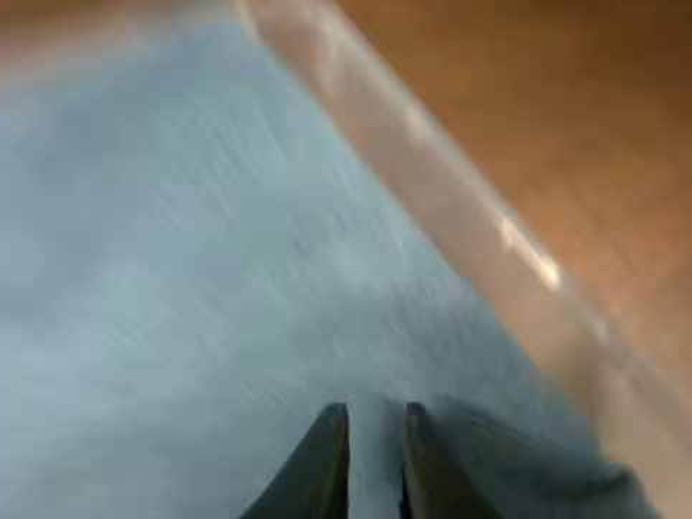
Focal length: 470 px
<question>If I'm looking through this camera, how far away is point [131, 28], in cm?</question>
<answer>About 35.3 cm</answer>
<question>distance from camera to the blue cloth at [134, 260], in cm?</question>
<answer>About 26.7 cm</answer>
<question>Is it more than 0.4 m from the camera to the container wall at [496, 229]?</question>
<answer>No</answer>
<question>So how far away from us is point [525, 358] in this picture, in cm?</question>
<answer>About 25.8 cm</answer>
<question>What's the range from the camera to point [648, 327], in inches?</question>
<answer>About 10.8 in</answer>
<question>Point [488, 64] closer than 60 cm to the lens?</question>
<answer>Yes</answer>
